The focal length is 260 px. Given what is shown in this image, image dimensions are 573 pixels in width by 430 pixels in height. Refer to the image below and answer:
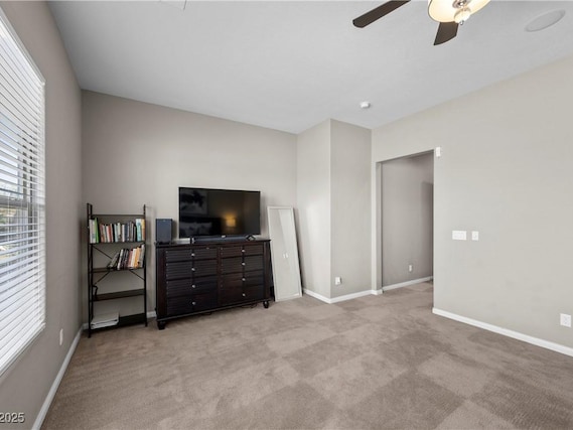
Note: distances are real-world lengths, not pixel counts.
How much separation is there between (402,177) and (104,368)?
5044 mm

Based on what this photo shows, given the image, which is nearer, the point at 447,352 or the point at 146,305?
the point at 447,352

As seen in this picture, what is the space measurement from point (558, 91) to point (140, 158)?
4.71m

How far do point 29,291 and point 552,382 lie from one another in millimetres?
3794

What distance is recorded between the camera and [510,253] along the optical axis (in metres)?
2.82

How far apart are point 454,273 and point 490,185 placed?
1.16m

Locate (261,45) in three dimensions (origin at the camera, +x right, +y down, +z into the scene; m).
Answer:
(-0.22, -1.53, 2.35)

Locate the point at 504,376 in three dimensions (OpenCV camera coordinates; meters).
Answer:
(1.79, 1.32, 2.11)

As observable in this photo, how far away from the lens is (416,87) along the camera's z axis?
10.0 feet

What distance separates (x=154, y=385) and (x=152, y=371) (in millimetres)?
218

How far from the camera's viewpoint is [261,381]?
6.82 feet

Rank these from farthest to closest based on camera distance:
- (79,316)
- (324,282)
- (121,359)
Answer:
(324,282) → (79,316) → (121,359)

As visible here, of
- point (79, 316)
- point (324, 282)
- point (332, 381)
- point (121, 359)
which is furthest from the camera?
point (324, 282)

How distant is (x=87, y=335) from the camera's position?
2.93 m

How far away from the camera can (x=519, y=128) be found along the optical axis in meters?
2.76

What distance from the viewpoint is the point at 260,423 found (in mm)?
1653

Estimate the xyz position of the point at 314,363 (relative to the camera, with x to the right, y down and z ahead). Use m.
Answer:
(0.25, 1.33, 2.32)

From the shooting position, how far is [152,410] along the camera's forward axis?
179 centimetres

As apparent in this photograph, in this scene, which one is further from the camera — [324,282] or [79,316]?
[324,282]

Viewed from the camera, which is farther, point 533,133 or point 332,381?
point 533,133

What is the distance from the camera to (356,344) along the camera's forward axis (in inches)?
104

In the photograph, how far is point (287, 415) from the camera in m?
1.72

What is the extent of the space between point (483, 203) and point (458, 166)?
0.56 m
